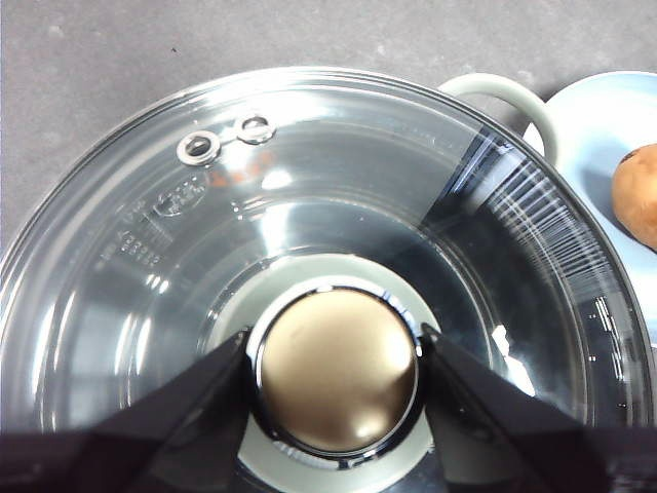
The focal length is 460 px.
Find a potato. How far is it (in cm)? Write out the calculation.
Position in the image: (639, 195)
Endpoints: (633, 150), (633, 236)
Size in the image = 236 − 150 = 86 px
Real size ≈ 5.8 cm
Depth = focal length × real size ÷ size in the image = 460 × 5.8 ÷ 86 = 31.0 cm
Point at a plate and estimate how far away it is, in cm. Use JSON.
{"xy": [601, 123], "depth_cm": 35.9}
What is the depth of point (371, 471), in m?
0.126
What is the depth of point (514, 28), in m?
0.382
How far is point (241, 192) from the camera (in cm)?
20.3
